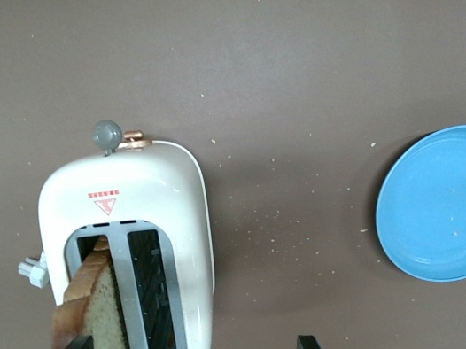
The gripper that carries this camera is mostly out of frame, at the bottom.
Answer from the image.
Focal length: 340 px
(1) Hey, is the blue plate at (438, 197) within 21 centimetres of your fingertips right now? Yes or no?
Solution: no
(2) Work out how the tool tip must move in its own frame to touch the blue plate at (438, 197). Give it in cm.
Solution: 29.2 centimetres right, 5.7 centimetres up and 27.7 centimetres forward
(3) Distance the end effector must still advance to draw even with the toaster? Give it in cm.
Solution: approx. 10.7 centimetres
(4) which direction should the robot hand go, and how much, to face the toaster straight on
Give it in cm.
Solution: 5.2 centimetres left and 6.7 centimetres up
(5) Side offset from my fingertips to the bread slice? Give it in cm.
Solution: 7.9 centimetres left
